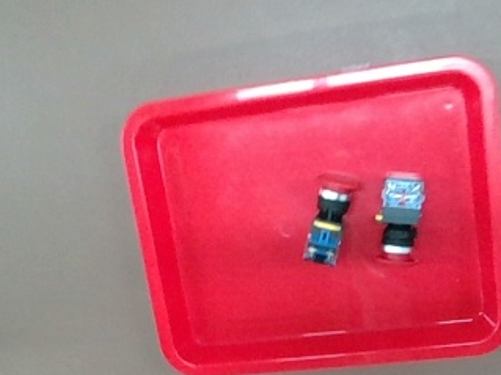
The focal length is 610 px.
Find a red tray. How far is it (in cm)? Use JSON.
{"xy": [226, 165], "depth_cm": 57.0}
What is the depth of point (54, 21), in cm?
56.4
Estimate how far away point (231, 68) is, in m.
0.55
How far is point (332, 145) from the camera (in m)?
0.55
